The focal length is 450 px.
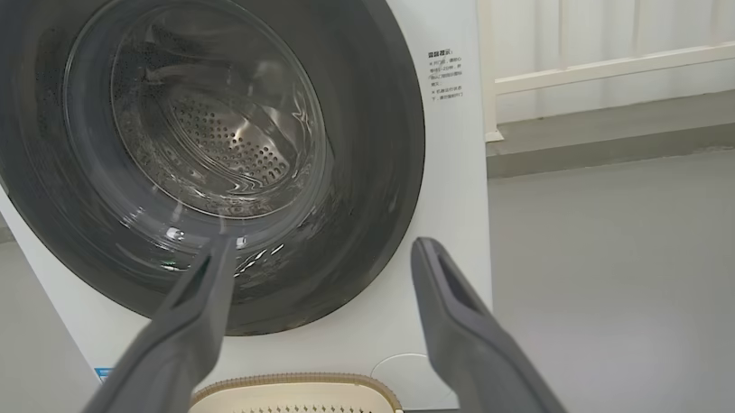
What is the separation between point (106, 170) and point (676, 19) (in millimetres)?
1254

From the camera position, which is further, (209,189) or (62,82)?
(209,189)

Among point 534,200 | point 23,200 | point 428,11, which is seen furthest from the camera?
point 534,200

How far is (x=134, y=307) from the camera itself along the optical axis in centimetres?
49.4

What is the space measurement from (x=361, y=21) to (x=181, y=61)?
207 mm

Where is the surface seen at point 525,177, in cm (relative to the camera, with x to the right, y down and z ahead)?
(38.4, -7.6, 117.6)

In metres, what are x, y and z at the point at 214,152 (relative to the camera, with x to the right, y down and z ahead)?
(-0.175, -0.061, 0.495)

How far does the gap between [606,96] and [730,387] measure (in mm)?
874

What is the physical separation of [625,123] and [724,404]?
31.04 inches

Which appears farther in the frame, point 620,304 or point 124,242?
point 620,304

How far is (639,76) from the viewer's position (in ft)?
4.10

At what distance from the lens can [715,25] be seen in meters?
1.08

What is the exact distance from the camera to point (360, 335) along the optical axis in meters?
0.55

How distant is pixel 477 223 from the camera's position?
0.47 m

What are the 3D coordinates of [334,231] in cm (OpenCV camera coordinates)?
(-3.4, 2.4, 44.9)

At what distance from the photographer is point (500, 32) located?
1.14 m

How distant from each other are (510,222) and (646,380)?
1.391 ft

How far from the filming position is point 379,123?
38.7 centimetres

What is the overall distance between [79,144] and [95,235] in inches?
4.05

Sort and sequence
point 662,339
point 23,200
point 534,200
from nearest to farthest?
point 23,200, point 662,339, point 534,200

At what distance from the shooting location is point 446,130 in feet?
1.39

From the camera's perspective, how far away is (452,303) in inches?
3.76

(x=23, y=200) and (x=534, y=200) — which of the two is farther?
(x=534, y=200)
